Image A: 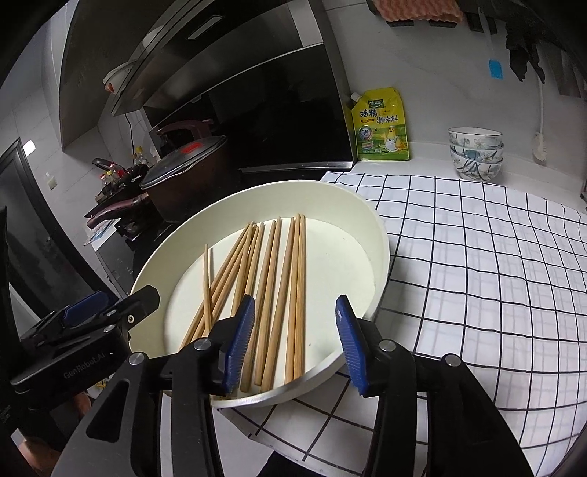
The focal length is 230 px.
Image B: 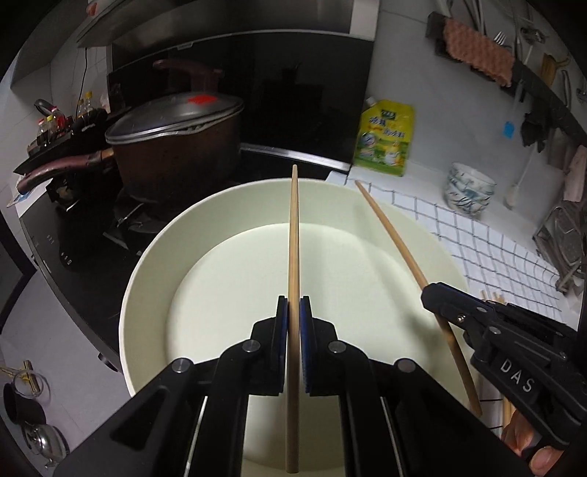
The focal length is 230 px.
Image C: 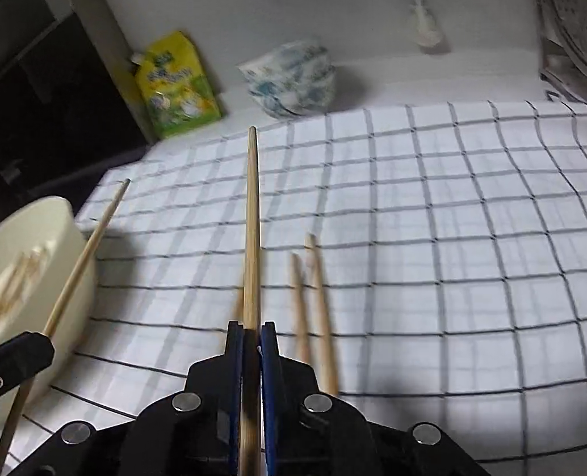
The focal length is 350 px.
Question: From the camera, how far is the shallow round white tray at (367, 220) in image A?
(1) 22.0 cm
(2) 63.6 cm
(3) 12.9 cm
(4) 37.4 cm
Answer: (1) 22.0 cm

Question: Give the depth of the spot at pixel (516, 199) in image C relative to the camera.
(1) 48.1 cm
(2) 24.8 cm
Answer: (2) 24.8 cm

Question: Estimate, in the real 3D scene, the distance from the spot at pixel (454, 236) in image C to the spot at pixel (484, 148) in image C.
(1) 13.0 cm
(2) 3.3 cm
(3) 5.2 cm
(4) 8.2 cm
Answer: (1) 13.0 cm

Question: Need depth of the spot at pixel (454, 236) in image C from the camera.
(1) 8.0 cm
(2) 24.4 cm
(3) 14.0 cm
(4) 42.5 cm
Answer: (2) 24.4 cm

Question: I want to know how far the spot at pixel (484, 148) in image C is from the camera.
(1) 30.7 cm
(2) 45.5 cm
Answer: (1) 30.7 cm

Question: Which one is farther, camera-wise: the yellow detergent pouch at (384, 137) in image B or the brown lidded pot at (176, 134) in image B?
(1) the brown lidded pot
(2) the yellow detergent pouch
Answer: (2) the yellow detergent pouch

